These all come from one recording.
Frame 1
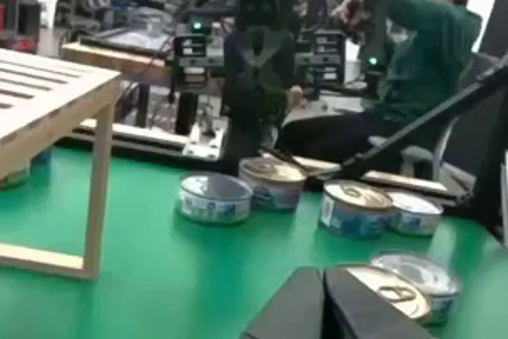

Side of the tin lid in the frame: right.
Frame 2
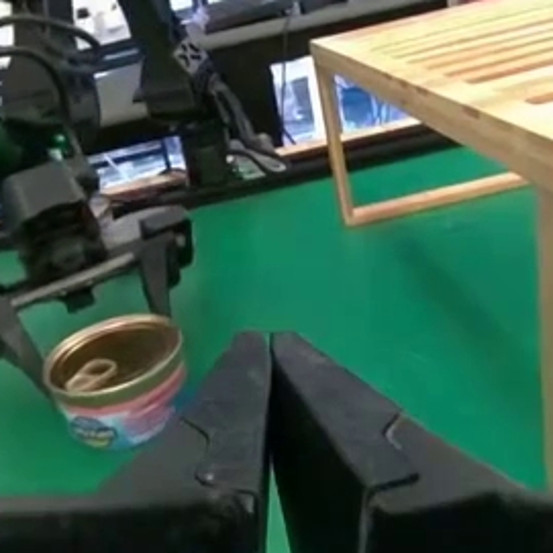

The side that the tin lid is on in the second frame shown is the left.
